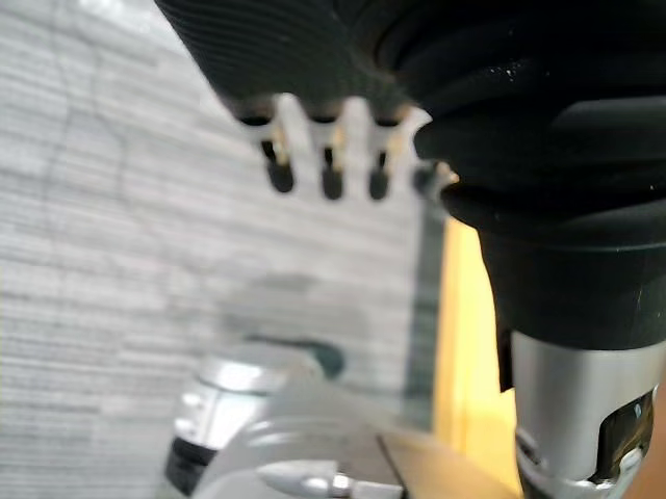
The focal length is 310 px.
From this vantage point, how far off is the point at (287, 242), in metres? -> 0.57 m
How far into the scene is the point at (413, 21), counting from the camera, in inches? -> 2 in
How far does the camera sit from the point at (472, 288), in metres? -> 0.47 m
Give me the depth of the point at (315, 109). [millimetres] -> 99 mm
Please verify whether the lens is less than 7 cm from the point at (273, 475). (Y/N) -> N
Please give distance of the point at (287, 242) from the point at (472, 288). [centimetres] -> 32 cm
